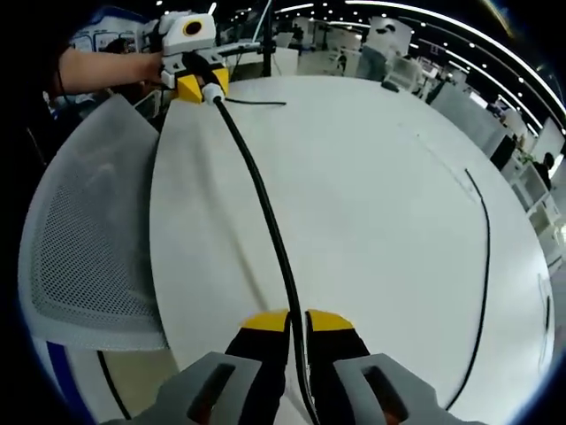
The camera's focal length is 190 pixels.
Q1. Estimate the camera's range to the gland @ column 213, row 91.
A1. Around 0.143m.

Q2. distance camera the surface at column 146, row 154
A2. Around 0.269m.

Q3. Give an estimate of the distance between the gland @ column 213, row 91 and the surface at column 146, row 154.
A3. Around 0.240m.

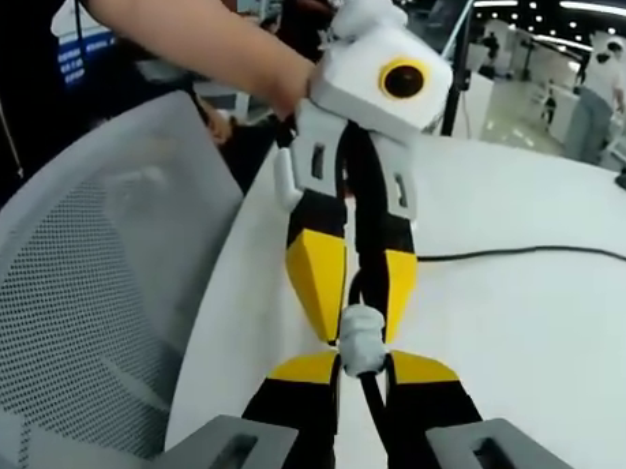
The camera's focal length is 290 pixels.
Q4. Estimate the camera's range to the surface at column 561, row 303.
A4. Around 0.225m.

Q5. distance camera the surface at column 379, row 222
A5. Around 0.152m.

Q6. Give an estimate of the distance between the surface at column 513, row 344 and the surface at column 379, row 222.
A6. Around 0.185m.

